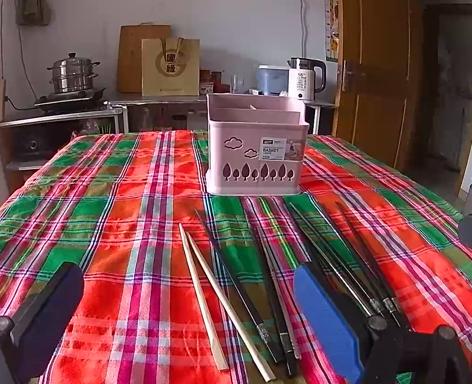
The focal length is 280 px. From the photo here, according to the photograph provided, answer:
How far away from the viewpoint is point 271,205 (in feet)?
1.289

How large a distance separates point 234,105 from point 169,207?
0.675 feet

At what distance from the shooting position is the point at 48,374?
0.425 ft

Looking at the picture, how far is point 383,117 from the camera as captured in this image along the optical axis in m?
1.603

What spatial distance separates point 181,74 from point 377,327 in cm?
150.2

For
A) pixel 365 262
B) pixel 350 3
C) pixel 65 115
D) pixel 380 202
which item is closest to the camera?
pixel 365 262

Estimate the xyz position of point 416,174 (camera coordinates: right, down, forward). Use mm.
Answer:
(2042, -178, 2648)

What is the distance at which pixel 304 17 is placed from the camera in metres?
1.609

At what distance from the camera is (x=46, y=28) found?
1.244 meters

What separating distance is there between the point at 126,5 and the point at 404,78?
6.113 ft

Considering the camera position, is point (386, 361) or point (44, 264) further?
point (44, 264)

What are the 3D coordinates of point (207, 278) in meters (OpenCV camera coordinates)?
(-0.025, 0.082, 0.252)

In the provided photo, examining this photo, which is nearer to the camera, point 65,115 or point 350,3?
point 65,115

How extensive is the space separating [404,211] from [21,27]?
202.6 cm

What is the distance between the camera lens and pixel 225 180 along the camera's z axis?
1.344 feet

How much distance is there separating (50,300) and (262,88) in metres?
1.675

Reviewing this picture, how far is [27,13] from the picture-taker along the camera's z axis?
1.081m

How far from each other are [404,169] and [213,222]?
2.052 meters

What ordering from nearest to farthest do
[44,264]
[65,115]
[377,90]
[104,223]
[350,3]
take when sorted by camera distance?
[44,264], [104,223], [65,115], [350,3], [377,90]

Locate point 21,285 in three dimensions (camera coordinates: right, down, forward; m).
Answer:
(-0.203, 0.094, 0.200)

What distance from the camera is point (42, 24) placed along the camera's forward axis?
1217mm

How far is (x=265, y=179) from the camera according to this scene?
0.418 meters

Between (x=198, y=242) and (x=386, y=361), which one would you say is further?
(x=198, y=242)
